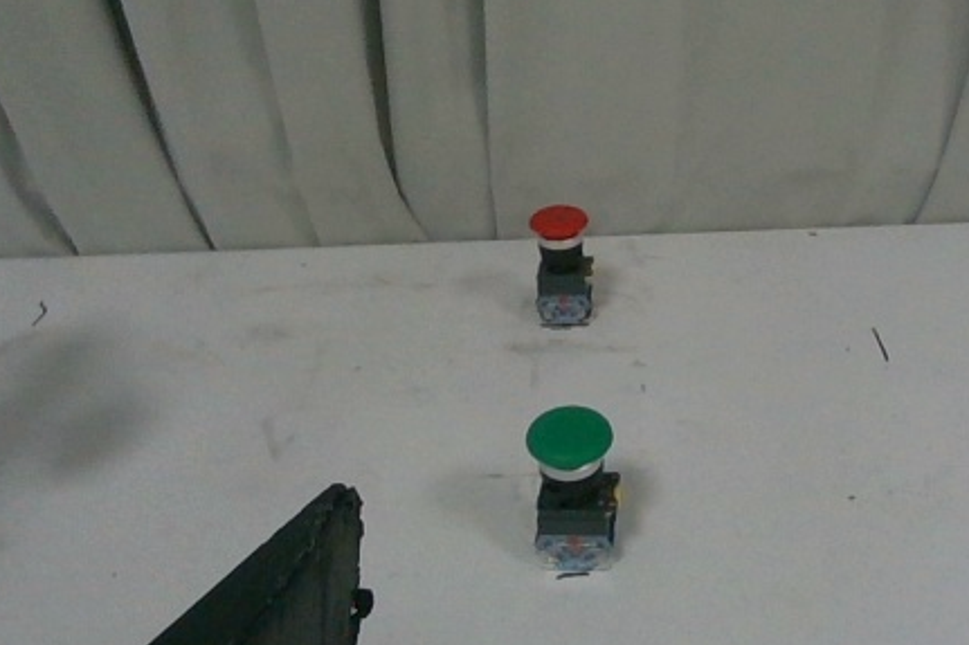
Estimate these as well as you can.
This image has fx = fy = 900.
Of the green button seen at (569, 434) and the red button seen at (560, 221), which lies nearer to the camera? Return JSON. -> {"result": "green button"}
